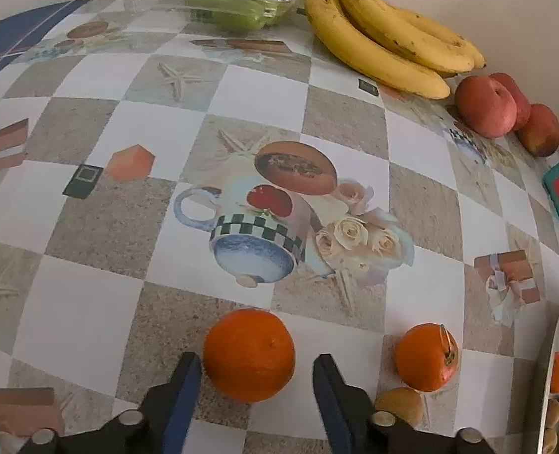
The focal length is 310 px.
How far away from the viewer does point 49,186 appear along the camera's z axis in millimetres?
152

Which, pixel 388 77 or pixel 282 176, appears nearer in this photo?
pixel 282 176

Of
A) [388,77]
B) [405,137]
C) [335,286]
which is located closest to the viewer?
[335,286]

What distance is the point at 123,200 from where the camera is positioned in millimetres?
158

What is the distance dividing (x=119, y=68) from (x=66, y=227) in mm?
145

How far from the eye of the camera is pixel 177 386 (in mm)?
81

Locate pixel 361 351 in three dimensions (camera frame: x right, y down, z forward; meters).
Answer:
(0.045, 0.064, 0.149)

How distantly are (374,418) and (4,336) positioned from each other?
180 millimetres

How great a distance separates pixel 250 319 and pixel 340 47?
25.5cm

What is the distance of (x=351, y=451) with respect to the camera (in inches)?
2.50

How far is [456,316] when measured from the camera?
17.2 centimetres

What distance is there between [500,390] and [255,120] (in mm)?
261

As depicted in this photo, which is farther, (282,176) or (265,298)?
(282,176)

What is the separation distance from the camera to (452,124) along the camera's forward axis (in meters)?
0.269

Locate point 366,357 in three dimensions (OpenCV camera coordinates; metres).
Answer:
(0.048, 0.068, 0.148)

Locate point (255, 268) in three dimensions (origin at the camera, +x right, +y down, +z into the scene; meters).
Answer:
(-0.012, 0.022, 0.157)

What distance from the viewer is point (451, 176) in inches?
8.87

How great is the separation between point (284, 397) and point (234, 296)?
0.056 meters

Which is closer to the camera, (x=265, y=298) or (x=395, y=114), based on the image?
(x=265, y=298)

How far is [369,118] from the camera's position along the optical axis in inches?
9.00

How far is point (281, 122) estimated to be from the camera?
206 mm

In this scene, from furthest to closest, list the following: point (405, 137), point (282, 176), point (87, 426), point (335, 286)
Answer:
point (405, 137) → point (282, 176) → point (335, 286) → point (87, 426)

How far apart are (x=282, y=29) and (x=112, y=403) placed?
35.8 centimetres
